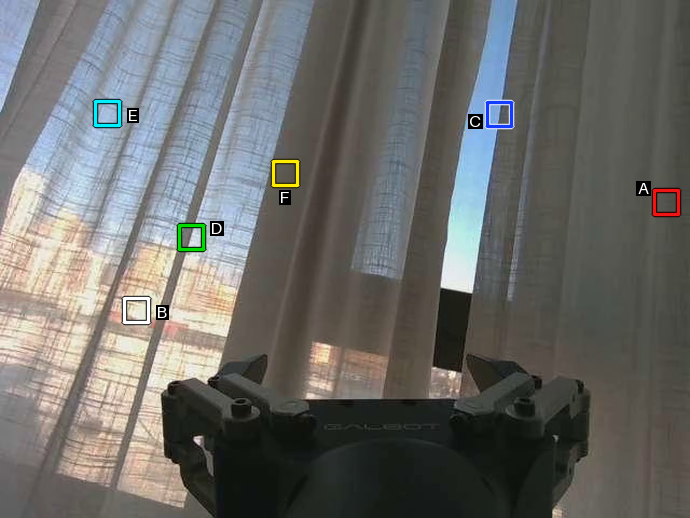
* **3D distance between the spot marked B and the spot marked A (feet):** 13
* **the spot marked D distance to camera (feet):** 11
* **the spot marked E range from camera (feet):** 12
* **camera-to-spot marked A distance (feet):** 10
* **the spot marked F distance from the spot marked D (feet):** 3
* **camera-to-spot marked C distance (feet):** 11
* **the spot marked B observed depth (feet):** 11
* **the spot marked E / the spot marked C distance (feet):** 11
